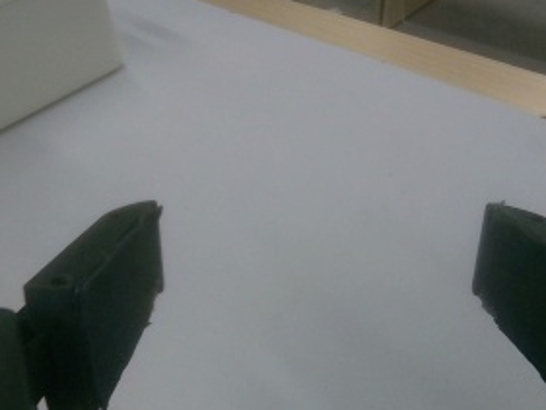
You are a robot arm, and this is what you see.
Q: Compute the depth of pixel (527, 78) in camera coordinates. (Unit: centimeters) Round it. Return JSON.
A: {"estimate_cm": 39}
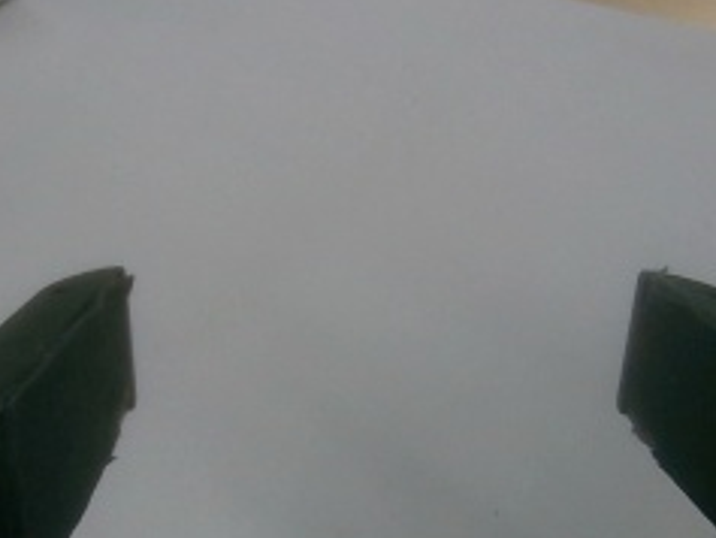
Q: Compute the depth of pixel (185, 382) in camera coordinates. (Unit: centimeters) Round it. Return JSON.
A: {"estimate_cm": 21}
